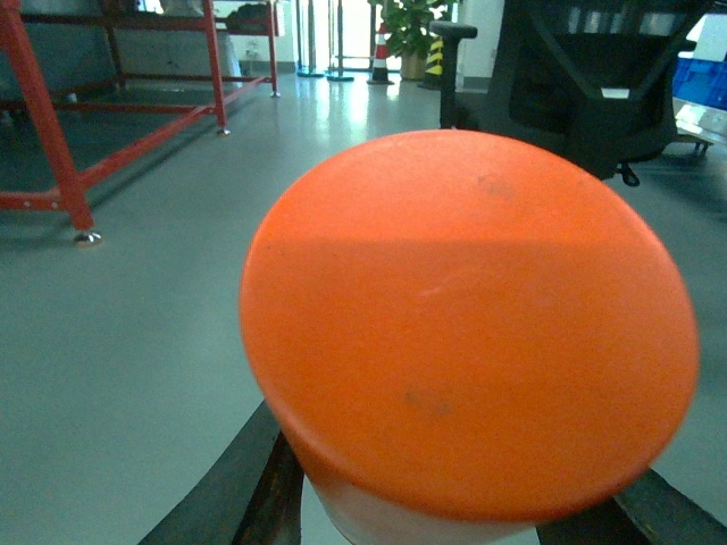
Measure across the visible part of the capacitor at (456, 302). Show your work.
Physical span ≈ 6.1 cm
Endpoints: (383, 137), (553, 519)
Span in the image = √((553 - 383)² + (519 - 137)²) = 418 px
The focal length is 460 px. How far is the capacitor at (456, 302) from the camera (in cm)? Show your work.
Distance from the camera = focal length · physical span / span in the image = 460 · 6.1 / 418 = 6.7 cm
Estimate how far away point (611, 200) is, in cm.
7.5
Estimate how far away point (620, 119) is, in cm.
93.7
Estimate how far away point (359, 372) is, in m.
0.063
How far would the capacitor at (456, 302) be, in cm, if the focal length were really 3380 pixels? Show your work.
Distance from the camera = focal length · physical span / span in the image = 3380 · 6.1 / 418 = 49.3 cm
